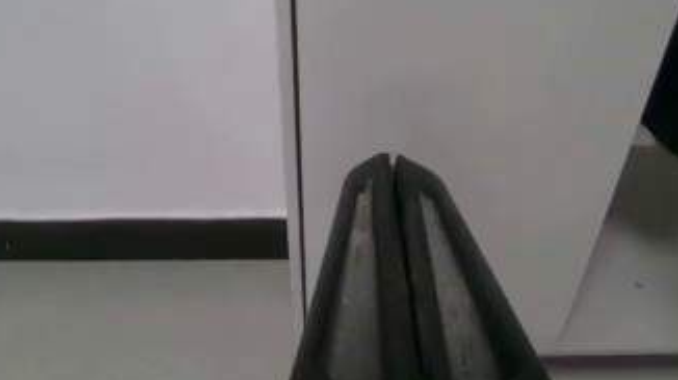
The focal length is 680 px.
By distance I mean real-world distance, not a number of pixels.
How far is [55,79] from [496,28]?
0.578 m

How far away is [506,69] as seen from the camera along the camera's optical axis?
1.624ft

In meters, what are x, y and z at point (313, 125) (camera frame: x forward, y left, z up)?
(0.511, 0.020, 0.048)

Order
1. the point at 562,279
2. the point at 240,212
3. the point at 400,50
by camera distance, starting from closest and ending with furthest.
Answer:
the point at 400,50
the point at 562,279
the point at 240,212

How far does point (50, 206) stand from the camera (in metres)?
0.951

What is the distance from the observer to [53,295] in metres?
0.963

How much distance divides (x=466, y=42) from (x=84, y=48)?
0.512m

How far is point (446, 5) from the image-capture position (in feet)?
1.509

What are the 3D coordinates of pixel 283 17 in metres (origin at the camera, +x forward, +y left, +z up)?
(0.444, 0.036, 0.111)

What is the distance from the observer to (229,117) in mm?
869

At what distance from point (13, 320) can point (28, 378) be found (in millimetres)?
102

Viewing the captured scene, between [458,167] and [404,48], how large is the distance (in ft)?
0.391

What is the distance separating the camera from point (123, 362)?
890mm

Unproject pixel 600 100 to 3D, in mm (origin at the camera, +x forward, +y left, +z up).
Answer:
(519, -198, 68)

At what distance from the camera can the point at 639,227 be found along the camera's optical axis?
0.871 m

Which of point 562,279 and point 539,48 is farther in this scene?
point 562,279

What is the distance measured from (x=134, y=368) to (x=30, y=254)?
25.5 centimetres

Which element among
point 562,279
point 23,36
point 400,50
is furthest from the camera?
point 23,36

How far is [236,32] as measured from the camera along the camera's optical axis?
796mm

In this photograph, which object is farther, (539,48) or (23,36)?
(23,36)

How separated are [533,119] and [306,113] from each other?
0.175m

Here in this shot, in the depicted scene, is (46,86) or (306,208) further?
(46,86)

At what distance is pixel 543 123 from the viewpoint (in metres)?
0.530
